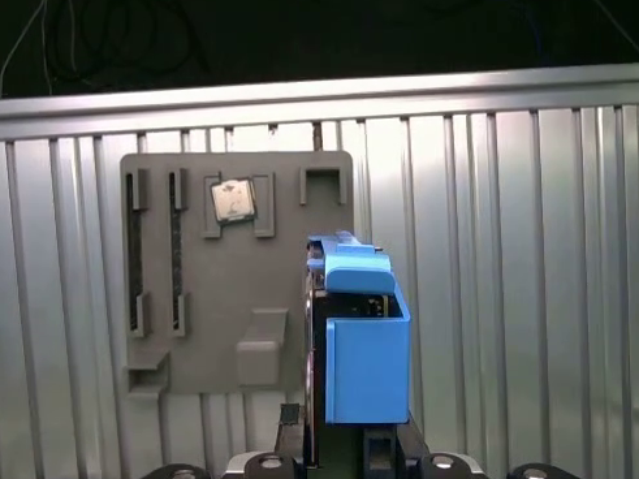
Based on this photo, what's the distance between the small square chip at (x=232, y=201) and the spot at pixel (x=467, y=1)? In m, please. Number only. 1.108
What is the depth value of the small square chip at (x=232, y=201)? In m, please. Number only. 0.448
I'd like to know which is nearer the camera: the spot at pixel (x=531, y=128) or the disk at (x=362, y=344). disk at (x=362, y=344)
Let me know the depth of the grey parts holder at (x=236, y=285). In m, please. Number only. 0.465
The disk at (x=362, y=344) and the grey parts holder at (x=236, y=285): distance? In m, please. Number only. 0.358
So is the spot at pixel (x=106, y=287) further from the camera than 0.8 meters, would you say? Yes or no? no
Judge whether the spot at pixel (x=560, y=138) lies more than 0.2 meters away from the camera. Yes or no? yes
